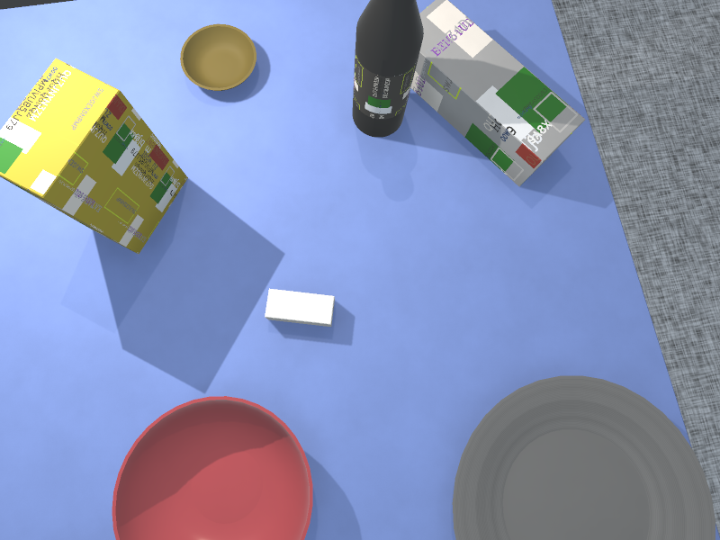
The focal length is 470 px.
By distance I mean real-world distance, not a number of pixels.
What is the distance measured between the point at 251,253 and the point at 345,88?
0.739 ft

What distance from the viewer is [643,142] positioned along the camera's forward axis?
1371mm

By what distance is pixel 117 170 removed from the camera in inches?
16.01

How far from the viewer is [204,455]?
463mm

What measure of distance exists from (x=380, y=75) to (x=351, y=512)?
1.370 feet

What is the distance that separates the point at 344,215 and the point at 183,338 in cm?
21.5

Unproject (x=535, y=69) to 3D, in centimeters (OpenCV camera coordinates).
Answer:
(21.4, -24.4, 57.6)

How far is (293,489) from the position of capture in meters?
0.447

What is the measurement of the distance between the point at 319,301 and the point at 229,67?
0.303m

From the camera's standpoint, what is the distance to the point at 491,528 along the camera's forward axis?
1.496 feet

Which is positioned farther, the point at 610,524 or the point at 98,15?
the point at 98,15

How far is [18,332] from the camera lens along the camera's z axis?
48.5 centimetres

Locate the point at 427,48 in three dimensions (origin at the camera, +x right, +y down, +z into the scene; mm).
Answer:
(72, -235, 501)

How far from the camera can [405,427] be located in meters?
0.481

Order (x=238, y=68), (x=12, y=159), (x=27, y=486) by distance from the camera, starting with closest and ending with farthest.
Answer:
(x=12, y=159)
(x=27, y=486)
(x=238, y=68)

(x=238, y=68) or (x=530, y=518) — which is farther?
(x=238, y=68)

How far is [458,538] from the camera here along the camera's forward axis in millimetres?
442
